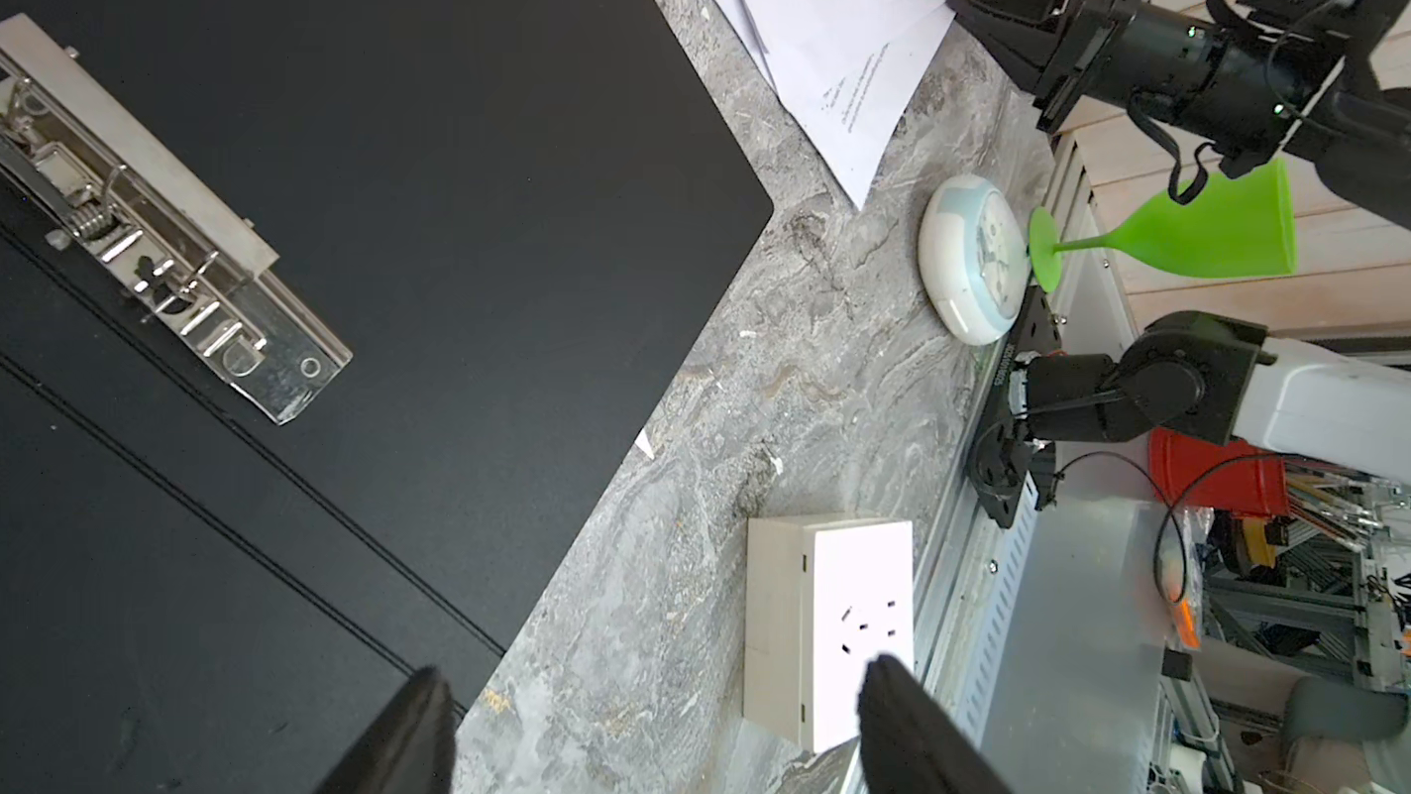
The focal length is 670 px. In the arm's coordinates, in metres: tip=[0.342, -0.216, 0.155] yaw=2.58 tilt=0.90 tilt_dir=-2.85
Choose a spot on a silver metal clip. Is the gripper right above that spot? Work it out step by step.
Silver metal clip: at (56, 135)
Where the gripper would land: (348, 565)
Gap right in the image: about -0.076 m
Gap up in the image: about 0.101 m
Image right, in the arm's axes = (cos(yaw), sin(yaw)) = (cos(2.58), sin(2.58)) = (-0.846, 0.533)
Image up, in the arm's axes = (-sin(yaw), cos(yaw)) = (-0.533, -0.846)
Move = gap right * image right + gap up * image up = -0.076 * (-0.846, 0.533) + 0.101 * (-0.533, -0.846) = (0.010, -0.126) m
Target = tip + move = (0.342, -0.216) + (0.010, -0.126) = (0.352, -0.342) m
Length of the move = sqrt(0.010^2 + (-0.126)^2) = 0.126 m
Lined up (within 0.02 m)? 0.126 >= 0.02, so no
